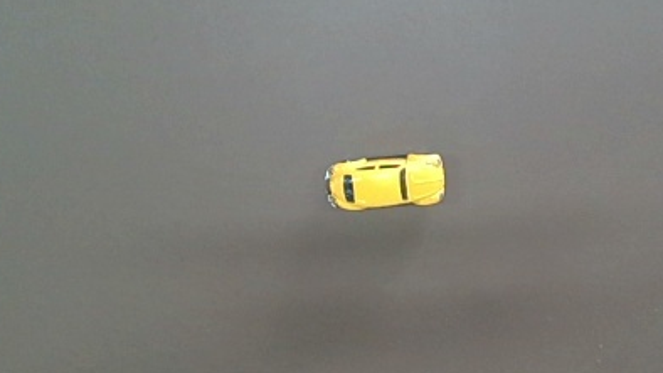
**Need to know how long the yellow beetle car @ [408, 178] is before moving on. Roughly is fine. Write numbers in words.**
One hundred six millimetres.

